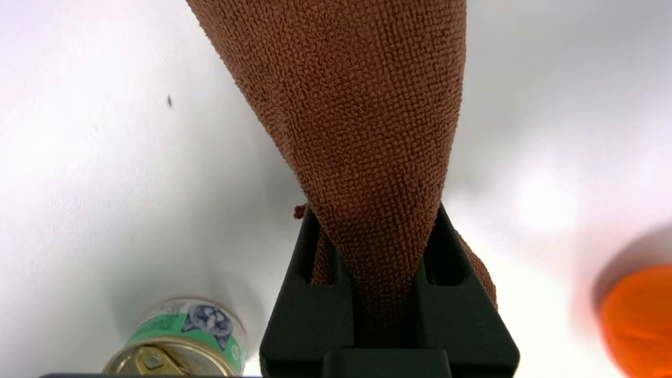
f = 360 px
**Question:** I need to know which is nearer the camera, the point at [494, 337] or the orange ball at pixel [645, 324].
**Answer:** the point at [494, 337]

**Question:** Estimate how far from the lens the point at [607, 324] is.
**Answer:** 0.20 m

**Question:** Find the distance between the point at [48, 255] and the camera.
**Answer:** 0.18 m

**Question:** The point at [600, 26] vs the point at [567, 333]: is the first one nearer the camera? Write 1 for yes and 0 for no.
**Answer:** 1

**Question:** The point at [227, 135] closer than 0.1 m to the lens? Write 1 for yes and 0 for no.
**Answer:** 0

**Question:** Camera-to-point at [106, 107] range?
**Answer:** 0.17 m

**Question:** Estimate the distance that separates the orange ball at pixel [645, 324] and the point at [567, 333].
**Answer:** 0.06 m

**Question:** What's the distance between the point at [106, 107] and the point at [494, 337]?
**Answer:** 0.18 m

